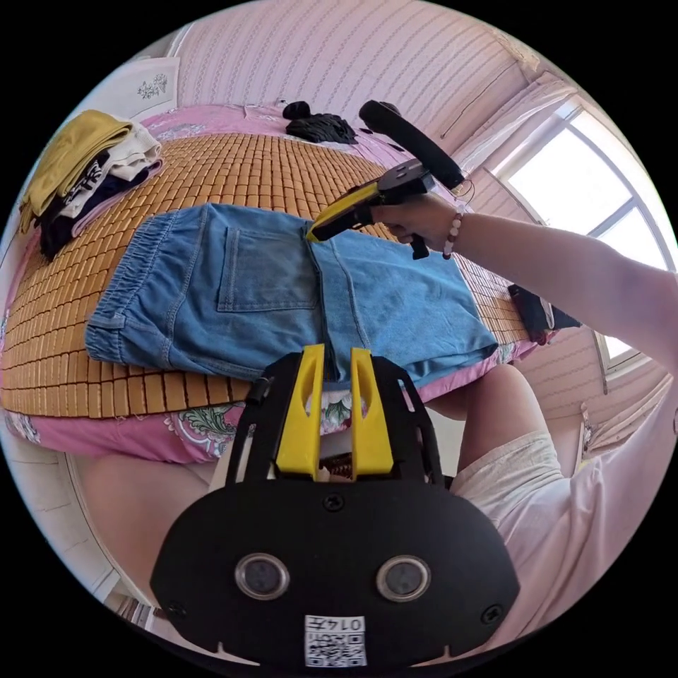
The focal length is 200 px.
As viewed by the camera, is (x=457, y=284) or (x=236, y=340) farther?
(x=457, y=284)

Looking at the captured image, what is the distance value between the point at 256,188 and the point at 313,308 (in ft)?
0.982

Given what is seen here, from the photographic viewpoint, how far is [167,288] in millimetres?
153

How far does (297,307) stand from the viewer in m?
0.222

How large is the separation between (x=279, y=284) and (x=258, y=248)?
0.196ft

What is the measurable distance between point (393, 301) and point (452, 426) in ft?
3.425

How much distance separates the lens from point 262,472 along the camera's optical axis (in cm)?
5.5

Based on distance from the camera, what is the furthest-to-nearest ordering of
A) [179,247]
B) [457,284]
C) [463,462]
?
1. [457,284]
2. [463,462]
3. [179,247]

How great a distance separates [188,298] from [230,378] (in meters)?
0.097

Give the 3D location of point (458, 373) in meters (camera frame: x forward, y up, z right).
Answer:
(0.345, -0.055, 0.225)

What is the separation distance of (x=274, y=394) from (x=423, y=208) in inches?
9.60

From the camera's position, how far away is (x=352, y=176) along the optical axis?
468 millimetres

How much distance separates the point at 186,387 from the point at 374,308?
10.03 inches

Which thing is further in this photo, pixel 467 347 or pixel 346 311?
pixel 467 347

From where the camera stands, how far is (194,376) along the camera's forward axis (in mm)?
168

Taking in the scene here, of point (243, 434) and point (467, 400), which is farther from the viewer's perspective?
point (467, 400)

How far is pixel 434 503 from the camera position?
0.141 feet

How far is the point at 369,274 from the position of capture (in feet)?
0.995

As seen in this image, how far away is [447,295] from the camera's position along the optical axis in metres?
0.386

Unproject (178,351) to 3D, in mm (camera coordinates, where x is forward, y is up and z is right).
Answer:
(135, -5, -138)

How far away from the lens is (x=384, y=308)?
290 millimetres

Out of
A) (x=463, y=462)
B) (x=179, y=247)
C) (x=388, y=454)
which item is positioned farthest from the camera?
(x=463, y=462)

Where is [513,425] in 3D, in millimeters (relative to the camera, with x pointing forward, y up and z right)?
(260, -143, 307)
